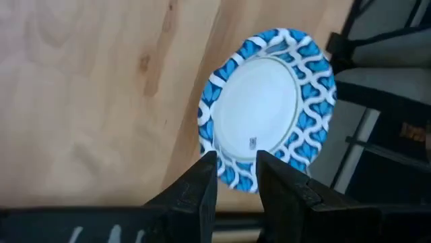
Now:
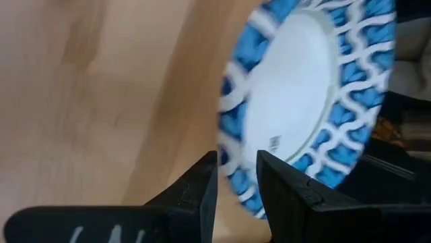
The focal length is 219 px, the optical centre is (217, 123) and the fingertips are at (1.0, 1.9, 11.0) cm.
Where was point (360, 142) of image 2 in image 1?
[319, 141]
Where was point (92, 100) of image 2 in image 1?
[154, 113]
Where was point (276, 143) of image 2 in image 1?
[254, 143]
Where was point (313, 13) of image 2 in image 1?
[269, 57]
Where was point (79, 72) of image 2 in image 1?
[149, 100]
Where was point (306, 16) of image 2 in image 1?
[265, 59]
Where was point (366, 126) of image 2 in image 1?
[323, 129]
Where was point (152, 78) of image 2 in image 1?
[182, 101]
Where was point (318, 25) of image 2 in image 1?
[278, 63]
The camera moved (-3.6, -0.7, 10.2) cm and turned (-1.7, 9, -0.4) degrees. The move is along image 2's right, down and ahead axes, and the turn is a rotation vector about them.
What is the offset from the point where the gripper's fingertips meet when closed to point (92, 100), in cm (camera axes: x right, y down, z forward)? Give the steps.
Match in image 1: (154, 113)
Lens distortion: small
With the camera's turn undone = (154, 113) rotated by (1.7, -9, 0.4) degrees = (115, 105)
Parallax in x = 115 - 92 = 23 px
Pixels from centre = 115 - 217 = -102 px
Depth = (focal length * move right - pixels from centre * move ahead) / parallax = (219 * (-3.6) - (-102) * 10.2) / 23 = (-788.4 - (-1040.4)) / 23 = 252 / 23 = 11.0 cm
Right of the camera = (x - centre x) * depth / focal length = (92 - 217) * 11.0 / 219 = -6.3 cm
Down from the camera = (y - centre y) * depth / focal length = (100 - 123) * 11.0 / 219 = -1.2 cm
Offset = (right, down, depth) - fingertips = (-6.3, -1.2, 11.0) - (1.0, 1.9, 11.0) = (-7.3, -3.1, 0.0) cm
Between the fingers? no
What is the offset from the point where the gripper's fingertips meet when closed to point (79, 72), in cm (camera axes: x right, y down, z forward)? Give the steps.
Match in image 1: (149, 100)
Lens distortion: small, but the parallax is too slight for a reliable depth
Estimated depth ≈ 9.6 cm
Right of the camera = (x - centre x) * depth / focal length = (79 - 217) * 9.6 / 219 = -6.0 cm
Down from the camera = (y - centre y) * depth / focal length = (72 - 123) * 9.6 / 219 = -2.2 cm
Offset = (right, down, depth) - fingertips = (-6.0, -2.2, 9.6) - (1.0, 1.9, 11.0) = (-7.0, -4.1, -1.4) cm
Between the fingers? no
